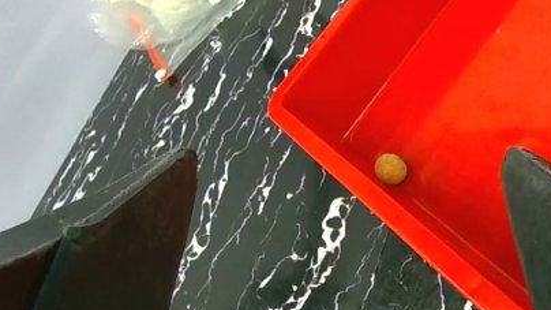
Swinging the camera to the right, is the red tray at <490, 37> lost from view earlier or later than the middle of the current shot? later
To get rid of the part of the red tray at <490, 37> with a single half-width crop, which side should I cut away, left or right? right
